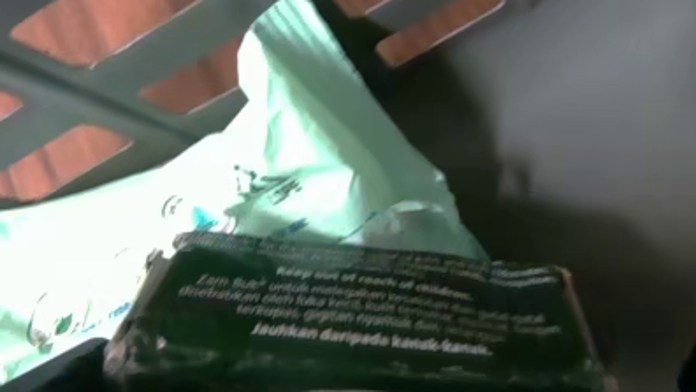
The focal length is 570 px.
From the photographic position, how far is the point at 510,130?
126mm

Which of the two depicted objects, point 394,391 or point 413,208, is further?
point 413,208

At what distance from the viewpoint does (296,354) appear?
0.234 ft

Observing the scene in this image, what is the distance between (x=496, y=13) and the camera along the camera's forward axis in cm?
11.2

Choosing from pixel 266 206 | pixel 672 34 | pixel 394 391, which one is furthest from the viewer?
pixel 672 34

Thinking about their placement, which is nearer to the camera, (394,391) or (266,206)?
(394,391)

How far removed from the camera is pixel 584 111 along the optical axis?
0.396ft

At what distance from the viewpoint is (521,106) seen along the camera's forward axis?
0.12m

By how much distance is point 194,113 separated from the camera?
105 millimetres

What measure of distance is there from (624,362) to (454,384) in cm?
6.4

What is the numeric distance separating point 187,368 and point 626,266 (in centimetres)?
9.0

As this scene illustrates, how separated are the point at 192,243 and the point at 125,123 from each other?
0.03 meters

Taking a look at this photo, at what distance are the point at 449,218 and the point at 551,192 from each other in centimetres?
3.6

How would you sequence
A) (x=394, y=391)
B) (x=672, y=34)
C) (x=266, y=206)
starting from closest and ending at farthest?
(x=394, y=391), (x=266, y=206), (x=672, y=34)

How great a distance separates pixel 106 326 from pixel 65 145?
3.4 cm

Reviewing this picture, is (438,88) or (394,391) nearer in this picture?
(394,391)

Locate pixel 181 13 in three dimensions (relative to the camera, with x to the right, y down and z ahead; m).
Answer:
(-0.023, -0.026, 0.081)

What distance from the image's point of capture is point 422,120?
0.13 meters

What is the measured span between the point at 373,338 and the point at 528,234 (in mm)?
63

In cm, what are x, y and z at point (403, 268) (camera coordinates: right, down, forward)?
(0.8, 1.1, 8.4)

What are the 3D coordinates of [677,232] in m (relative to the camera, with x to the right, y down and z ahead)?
(0.069, 0.008, 0.113)

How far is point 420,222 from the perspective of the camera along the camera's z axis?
93 mm

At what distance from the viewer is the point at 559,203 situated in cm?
12.2
